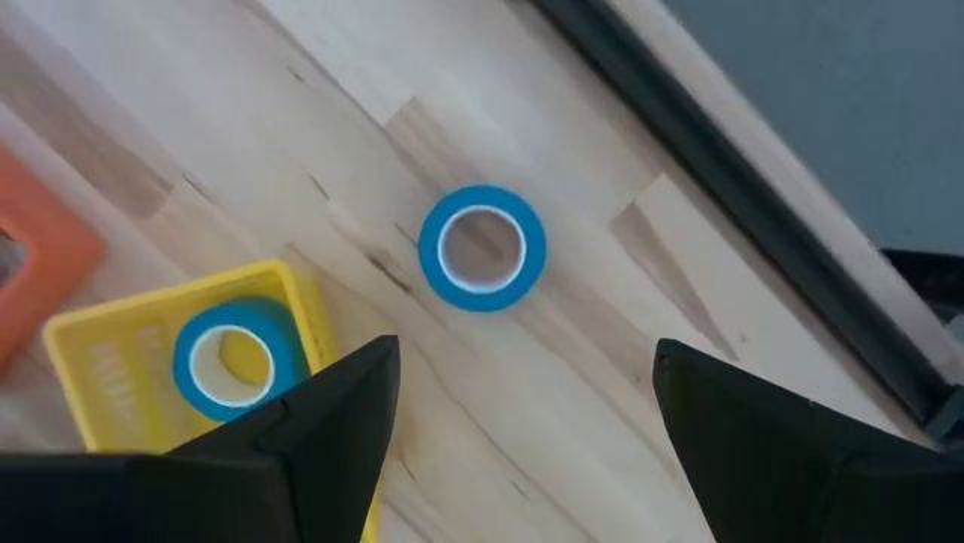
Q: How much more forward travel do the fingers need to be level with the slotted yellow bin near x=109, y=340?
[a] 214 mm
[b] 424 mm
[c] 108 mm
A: c
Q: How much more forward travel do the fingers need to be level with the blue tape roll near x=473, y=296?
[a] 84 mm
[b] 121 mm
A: b
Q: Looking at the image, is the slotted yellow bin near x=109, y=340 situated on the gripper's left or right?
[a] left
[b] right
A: a
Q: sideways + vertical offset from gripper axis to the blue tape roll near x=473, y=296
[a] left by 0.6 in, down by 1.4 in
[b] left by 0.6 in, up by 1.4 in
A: a
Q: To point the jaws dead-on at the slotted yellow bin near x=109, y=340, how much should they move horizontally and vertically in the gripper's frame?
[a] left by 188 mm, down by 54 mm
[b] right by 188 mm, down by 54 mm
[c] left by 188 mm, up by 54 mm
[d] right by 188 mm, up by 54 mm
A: a
